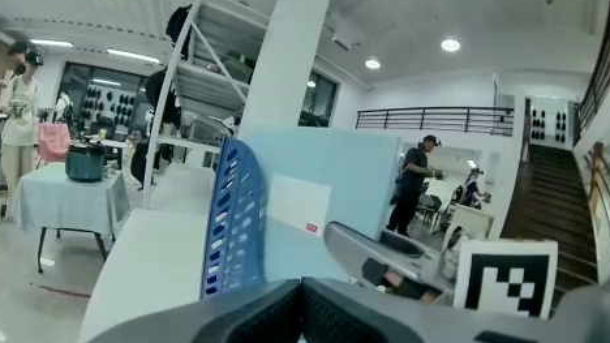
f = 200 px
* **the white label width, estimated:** 5 centimetres.
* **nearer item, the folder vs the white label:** The white label.
